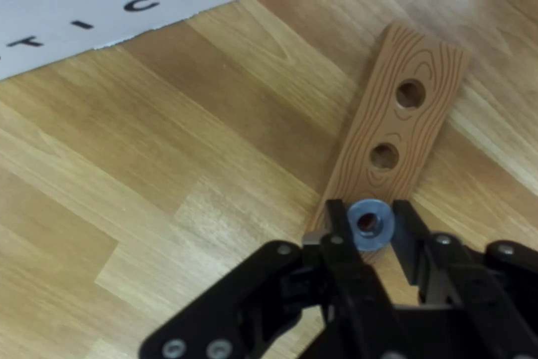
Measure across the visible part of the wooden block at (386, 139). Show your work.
True size ≈ 4.1 cm
Endpoints: (350, 125), (427, 155)
Size in the image = sqrt((427 - 350)^2 + (155 - 125)^2) = 83 px
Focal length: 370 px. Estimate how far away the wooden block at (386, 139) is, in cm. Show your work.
Depth = focal length * true size / size in the image = 370 * 4.1 / 83 = 18.3 cm
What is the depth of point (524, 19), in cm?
17.0
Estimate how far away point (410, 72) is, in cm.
16.7
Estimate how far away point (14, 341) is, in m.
0.193
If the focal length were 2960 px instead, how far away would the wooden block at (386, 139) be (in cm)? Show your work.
Depth = focal length * true size / size in the image = 2960 * 4.1 / 83 = 146.2 cm
